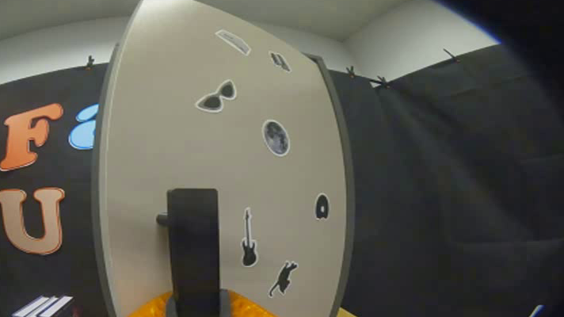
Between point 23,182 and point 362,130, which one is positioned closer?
point 23,182

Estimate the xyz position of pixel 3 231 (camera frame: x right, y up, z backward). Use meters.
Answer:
(-1.112, -0.283, -0.553)

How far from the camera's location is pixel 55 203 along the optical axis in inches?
27.73

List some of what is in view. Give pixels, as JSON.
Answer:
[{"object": "dark handle", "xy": [193, 261]}]

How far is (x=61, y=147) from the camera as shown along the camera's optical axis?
78.9 centimetres

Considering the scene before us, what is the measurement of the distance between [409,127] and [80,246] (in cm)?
162.2

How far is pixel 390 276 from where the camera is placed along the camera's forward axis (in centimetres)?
106.6

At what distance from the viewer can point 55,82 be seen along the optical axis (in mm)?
858

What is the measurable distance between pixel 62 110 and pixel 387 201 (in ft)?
5.142

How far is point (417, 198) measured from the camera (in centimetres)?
113.1

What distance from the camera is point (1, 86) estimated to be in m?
0.716

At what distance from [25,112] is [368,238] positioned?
1.713m

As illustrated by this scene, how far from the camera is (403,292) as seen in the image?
1.006 m

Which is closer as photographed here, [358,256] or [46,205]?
[46,205]

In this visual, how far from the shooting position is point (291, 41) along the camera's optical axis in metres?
2.180

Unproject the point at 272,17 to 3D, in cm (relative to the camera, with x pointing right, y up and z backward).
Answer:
(3.9, 151.6, -208.9)

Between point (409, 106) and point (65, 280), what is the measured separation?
185.0 cm

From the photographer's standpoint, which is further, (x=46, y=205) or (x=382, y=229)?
(x=382, y=229)
